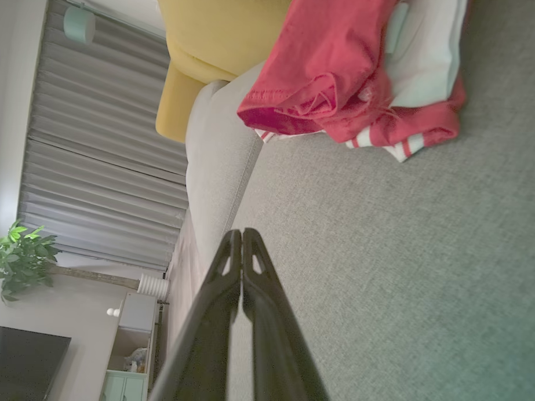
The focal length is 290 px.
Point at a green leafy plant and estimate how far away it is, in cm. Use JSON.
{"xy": [19, 259], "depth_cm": 291.6}
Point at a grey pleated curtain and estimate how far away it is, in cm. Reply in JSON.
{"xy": [99, 157], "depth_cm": 354.9}
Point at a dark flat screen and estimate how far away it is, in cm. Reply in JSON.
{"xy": [1, 360], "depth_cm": 225.3}
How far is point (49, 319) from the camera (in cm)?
287.8
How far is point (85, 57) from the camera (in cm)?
313.0
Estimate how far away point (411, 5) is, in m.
0.144
